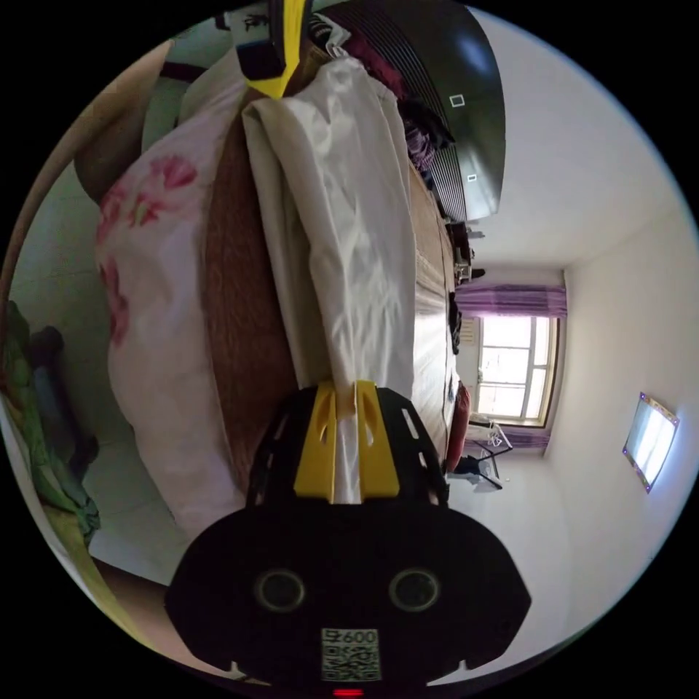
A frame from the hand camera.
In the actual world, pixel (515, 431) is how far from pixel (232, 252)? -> 351.6 inches or so.
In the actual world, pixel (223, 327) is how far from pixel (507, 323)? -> 338.1 inches or so.
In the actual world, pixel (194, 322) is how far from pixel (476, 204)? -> 163.9 inches or so.
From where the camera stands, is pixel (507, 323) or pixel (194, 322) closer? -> Pixel (194, 322), I think.
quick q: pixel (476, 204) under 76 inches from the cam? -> No.
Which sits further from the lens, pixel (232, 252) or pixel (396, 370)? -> I'd go with pixel (396, 370).
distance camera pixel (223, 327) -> It's 8.2 inches away.
